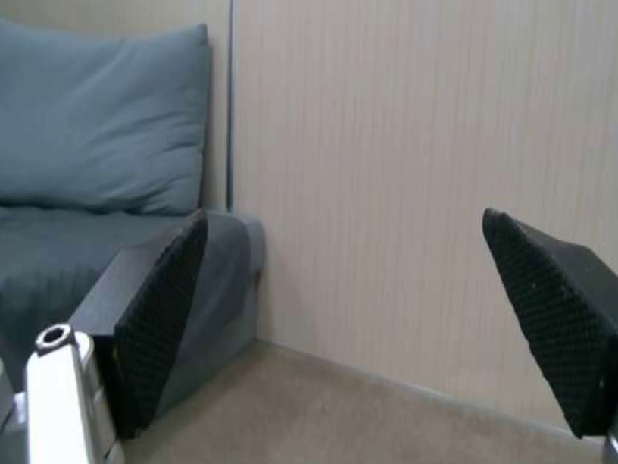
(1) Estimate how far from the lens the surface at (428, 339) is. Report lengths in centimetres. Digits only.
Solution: 86.1
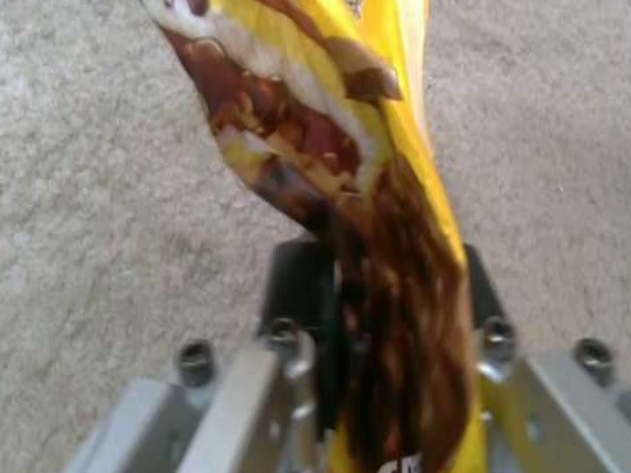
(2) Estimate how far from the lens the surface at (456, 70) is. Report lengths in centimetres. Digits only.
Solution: 20.9
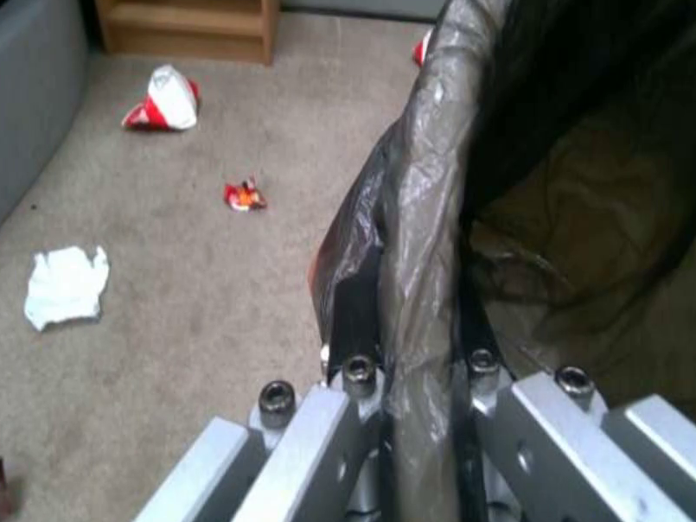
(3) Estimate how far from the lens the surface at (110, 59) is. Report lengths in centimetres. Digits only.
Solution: 98.3
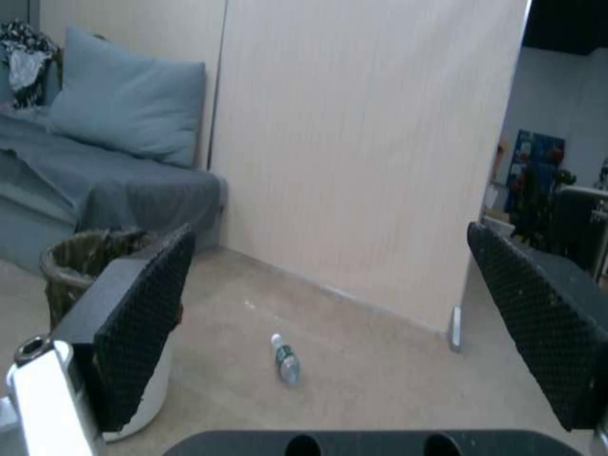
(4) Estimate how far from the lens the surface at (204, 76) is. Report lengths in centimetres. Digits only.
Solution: 157.5
